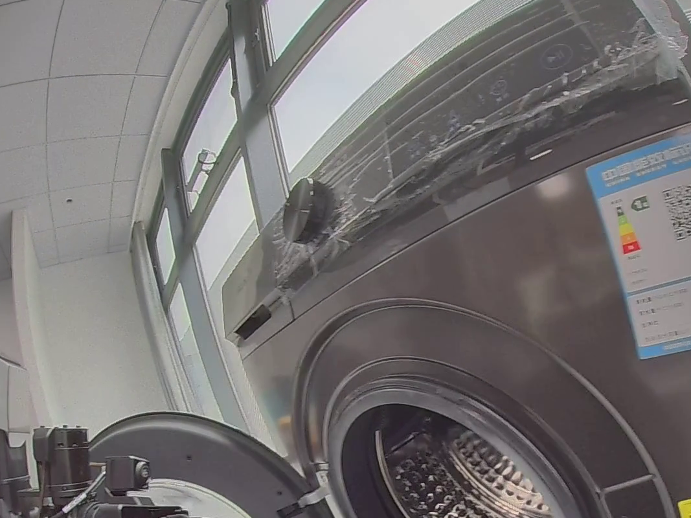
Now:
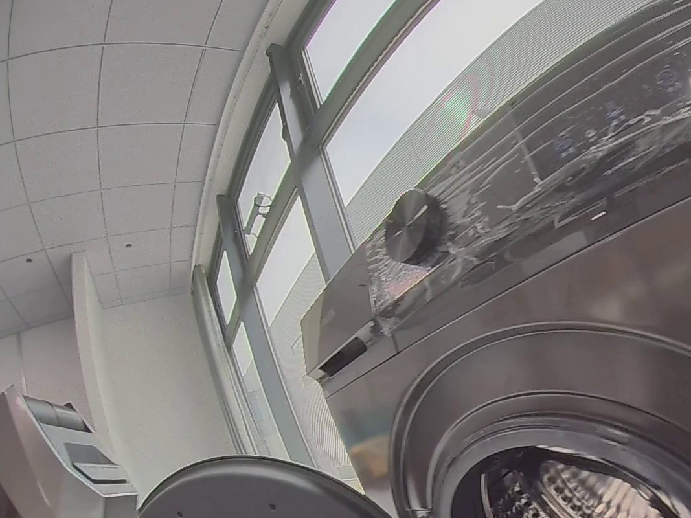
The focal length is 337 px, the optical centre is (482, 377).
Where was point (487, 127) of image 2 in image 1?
[366, 126]
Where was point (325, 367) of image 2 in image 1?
[239, 331]
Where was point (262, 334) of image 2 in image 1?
[200, 296]
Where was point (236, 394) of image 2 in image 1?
[172, 357]
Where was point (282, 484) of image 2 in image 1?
[197, 437]
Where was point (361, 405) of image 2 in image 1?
[268, 366]
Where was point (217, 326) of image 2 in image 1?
[154, 285]
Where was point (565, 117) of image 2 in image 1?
[420, 122]
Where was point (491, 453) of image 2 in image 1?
[366, 409]
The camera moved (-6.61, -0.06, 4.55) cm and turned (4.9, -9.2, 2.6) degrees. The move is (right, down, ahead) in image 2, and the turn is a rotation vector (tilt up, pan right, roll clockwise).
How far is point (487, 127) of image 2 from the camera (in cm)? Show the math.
Same point in image 1: (366, 126)
Lens distortion: too large to triangulate
Depth by eye ≈ 20.3 cm
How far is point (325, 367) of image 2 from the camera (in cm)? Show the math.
Same point in image 1: (239, 331)
Lens distortion: too large to triangulate
Depth by eye ≈ 40.8 cm
